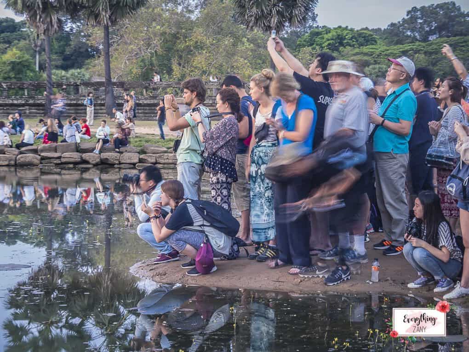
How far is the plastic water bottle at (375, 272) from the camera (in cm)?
553.5
